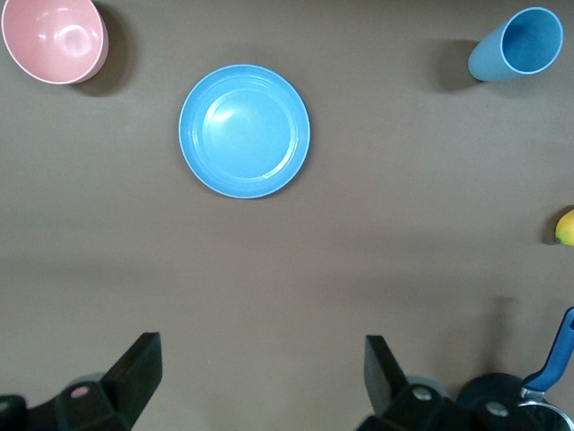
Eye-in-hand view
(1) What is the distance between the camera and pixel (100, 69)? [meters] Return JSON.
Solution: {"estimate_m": 0.530}
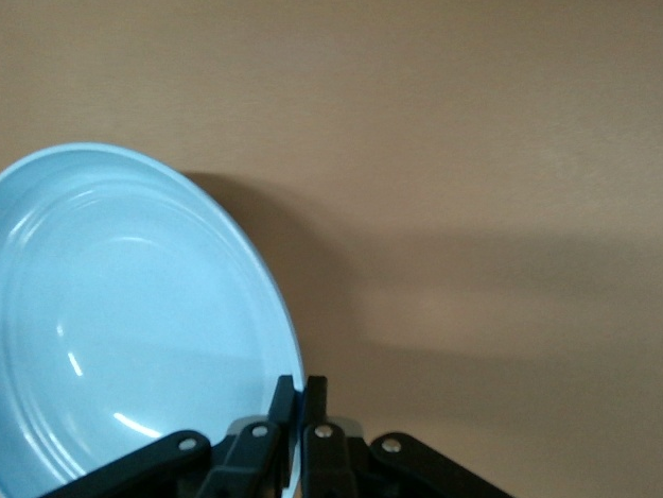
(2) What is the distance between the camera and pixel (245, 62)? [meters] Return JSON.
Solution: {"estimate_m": 0.209}
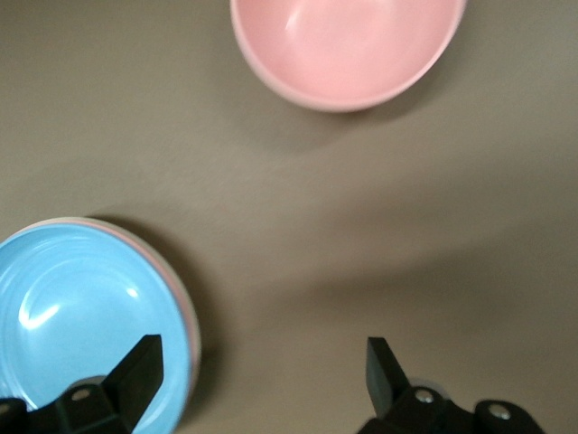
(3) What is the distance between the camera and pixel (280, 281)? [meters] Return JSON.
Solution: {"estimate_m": 0.277}
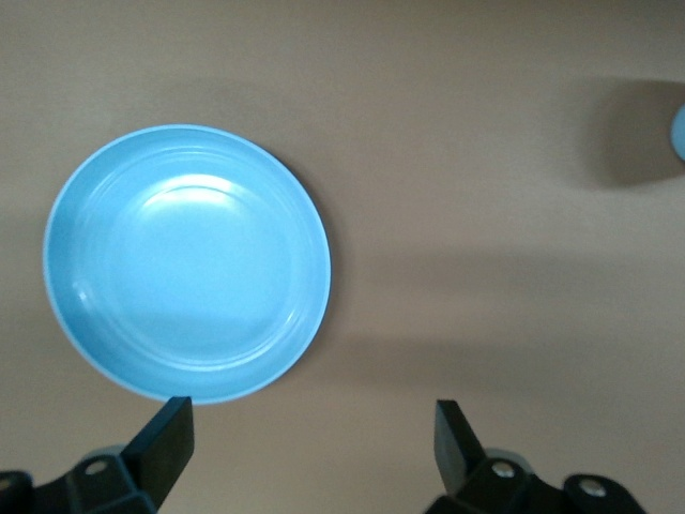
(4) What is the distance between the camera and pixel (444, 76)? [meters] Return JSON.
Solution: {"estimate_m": 0.294}
